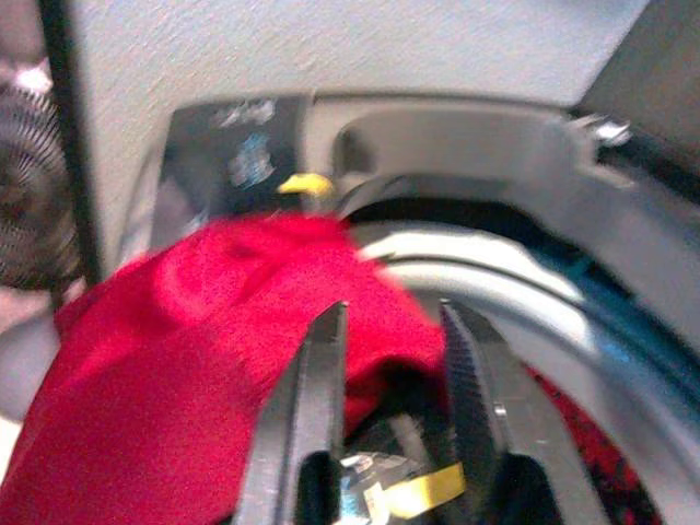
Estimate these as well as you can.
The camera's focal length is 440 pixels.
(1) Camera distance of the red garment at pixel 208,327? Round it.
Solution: approx. 4 inches
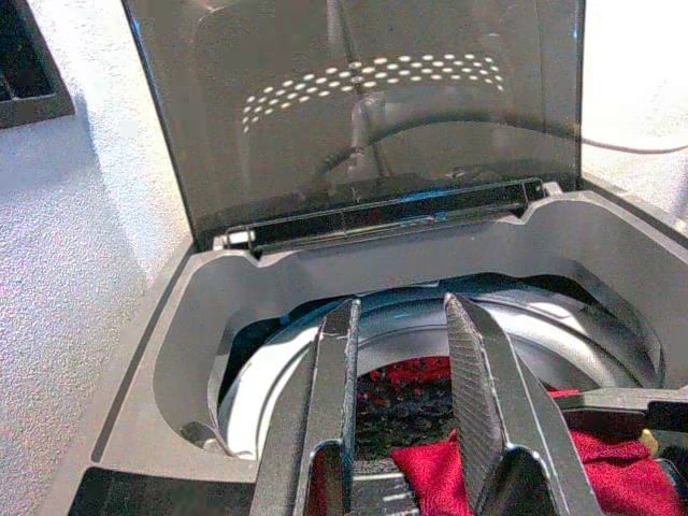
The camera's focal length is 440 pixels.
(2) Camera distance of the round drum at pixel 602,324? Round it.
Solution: approx. 18 inches
